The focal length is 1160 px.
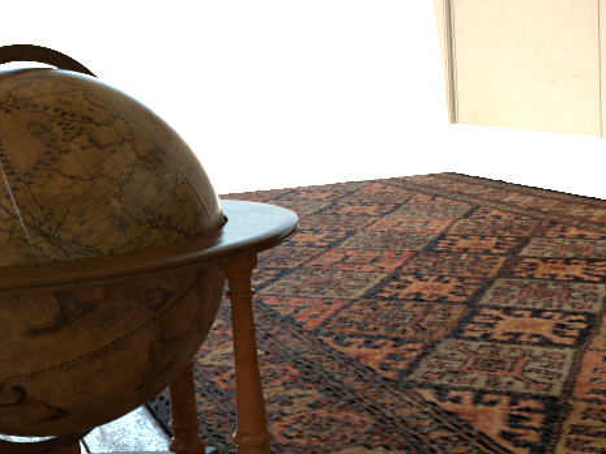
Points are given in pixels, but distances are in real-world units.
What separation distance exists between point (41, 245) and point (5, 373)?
302mm

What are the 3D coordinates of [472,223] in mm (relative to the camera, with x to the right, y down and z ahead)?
(1294, -28, 8819)

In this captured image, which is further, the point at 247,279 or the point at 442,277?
the point at 442,277

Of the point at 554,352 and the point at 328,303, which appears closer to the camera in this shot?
the point at 554,352

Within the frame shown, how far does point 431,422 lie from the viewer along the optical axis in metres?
4.22

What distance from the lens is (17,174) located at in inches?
101

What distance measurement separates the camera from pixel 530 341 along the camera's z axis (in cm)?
525

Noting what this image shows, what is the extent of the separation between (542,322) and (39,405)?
3382 millimetres

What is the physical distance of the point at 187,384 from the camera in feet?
11.5

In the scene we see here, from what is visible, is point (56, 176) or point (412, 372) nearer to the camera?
point (56, 176)

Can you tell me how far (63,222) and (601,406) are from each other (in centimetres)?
244

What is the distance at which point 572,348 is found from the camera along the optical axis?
506 cm

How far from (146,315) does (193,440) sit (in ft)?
3.21

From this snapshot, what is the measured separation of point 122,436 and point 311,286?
255cm

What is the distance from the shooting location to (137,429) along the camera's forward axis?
4.52 m

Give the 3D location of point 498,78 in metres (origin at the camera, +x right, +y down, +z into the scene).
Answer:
(3.12, -2.38, 18.45)

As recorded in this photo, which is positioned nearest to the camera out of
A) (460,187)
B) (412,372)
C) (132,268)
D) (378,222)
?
(132,268)

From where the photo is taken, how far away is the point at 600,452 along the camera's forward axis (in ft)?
12.4

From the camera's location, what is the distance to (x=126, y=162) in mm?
2673

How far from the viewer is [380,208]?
998cm

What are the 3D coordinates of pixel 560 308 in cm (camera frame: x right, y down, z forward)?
(133, 42, 586)

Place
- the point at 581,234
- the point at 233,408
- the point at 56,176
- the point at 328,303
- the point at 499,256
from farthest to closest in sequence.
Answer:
the point at 581,234
the point at 499,256
the point at 328,303
the point at 233,408
the point at 56,176

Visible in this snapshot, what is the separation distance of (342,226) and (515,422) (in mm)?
5036
